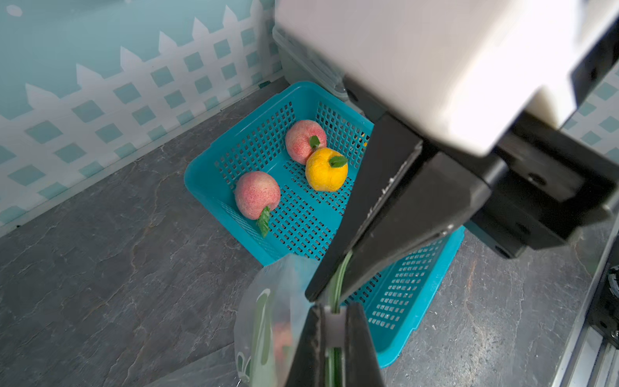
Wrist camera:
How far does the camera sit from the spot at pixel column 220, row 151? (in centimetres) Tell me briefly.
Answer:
The depth is 40.3cm.
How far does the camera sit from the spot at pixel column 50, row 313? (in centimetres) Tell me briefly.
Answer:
The depth is 40.9cm.
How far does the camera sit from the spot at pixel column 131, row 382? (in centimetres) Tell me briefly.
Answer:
The depth is 37.4cm.
